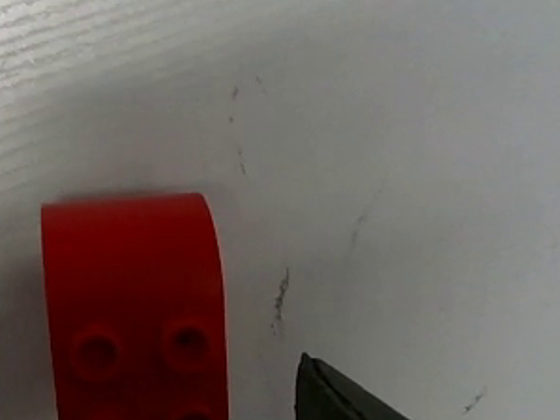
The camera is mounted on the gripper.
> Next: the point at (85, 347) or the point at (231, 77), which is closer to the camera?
Pretty sure it's the point at (85, 347).
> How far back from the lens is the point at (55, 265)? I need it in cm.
Its depth is about 12.6 cm.
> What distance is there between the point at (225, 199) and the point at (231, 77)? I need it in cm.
Somewhere around 2.7 cm.
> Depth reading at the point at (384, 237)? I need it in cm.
The depth is 18.1 cm.
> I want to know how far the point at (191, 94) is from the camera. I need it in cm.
Around 16.2 cm.
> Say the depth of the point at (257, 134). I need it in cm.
About 16.8 cm.
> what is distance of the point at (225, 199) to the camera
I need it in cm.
Close to 16.8 cm.
